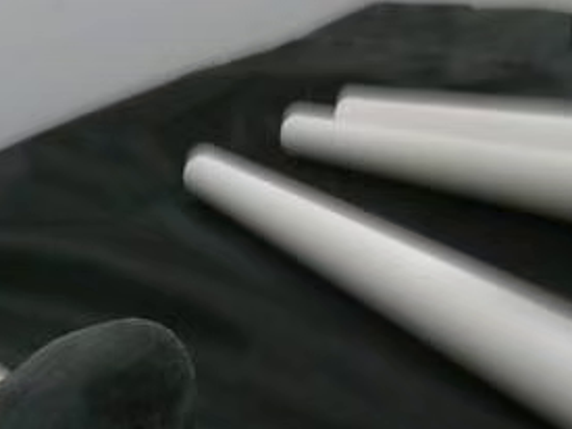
Which is nearer in depth, the spot at pixel x=525, y=400 or the spot at pixel x=342, y=273?
The spot at pixel x=525, y=400, I think.
What's the distance to the spot at pixel x=417, y=292 from the camera position?
30.6 cm or so.
What is the depth value of the spot at pixel x=344, y=103?
It's about 47.6 cm away.
What's the depth of the spot at pixel x=464, y=169 in this frame?
Maybe 39.4 cm.
I need the actual distance from the spot at pixel x=342, y=273 to the spot at pixel x=344, y=103, not the on-screen one.
The distance is about 15.7 cm.
Depth to the spot at pixel x=254, y=232, please.
I'd say 41.5 cm.
